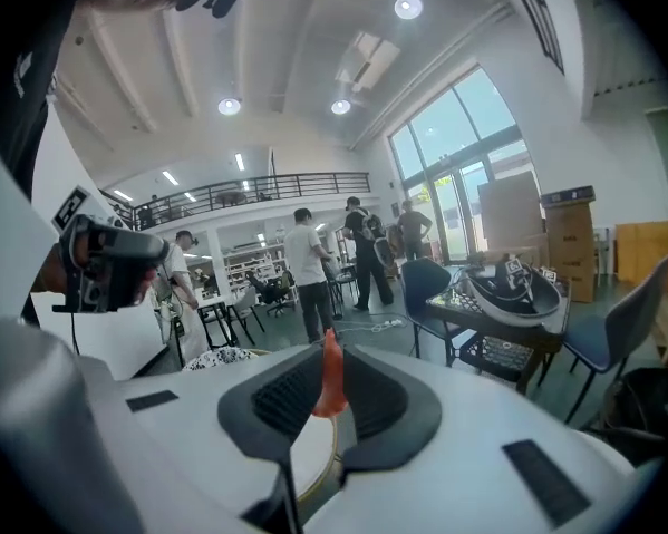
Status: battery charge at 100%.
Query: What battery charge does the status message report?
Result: 100%
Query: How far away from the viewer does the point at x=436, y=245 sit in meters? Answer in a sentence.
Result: Measured from the camera, the point at x=436, y=245 is 4.10 metres away.
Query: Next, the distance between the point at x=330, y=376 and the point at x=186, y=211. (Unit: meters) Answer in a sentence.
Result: The vector from the point at x=330, y=376 to the point at x=186, y=211 has a length of 6.02 metres.
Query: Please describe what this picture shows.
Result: The picture shows a wide-angle view from behind a dark two-fingered gripper in a bright, high-ceilinged workspace where several people are standing among tables and chairs.
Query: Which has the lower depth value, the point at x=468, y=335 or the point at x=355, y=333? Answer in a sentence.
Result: For the point at x=468, y=335 versus the point at x=355, y=333, closer to the camera is the point at x=468, y=335.
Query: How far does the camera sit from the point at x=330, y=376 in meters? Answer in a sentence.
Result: From the lens, the point at x=330, y=376 is about 0.10 metres away.
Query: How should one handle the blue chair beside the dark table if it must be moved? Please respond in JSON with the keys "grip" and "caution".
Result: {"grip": "Hold the chair firmly by its backrest and seat.", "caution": "Lift it clear of the floor and avoid striking the nearby table."}
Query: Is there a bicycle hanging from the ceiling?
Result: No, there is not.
